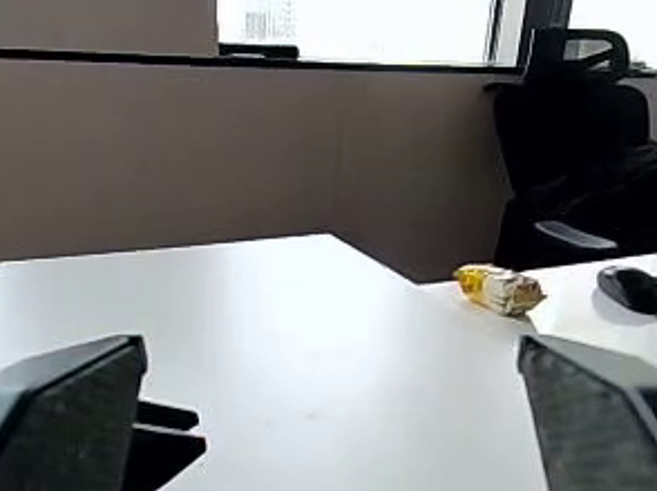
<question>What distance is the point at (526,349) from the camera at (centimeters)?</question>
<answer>10.3 cm</answer>
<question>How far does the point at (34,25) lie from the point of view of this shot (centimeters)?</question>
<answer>137.8 cm</answer>
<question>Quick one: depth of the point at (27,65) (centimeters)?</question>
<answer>136.4 cm</answer>
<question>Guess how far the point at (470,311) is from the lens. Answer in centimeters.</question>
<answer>77.9 cm</answer>
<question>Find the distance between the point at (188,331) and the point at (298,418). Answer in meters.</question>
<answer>0.197 m</answer>
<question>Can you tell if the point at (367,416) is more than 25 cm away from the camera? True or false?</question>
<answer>true</answer>
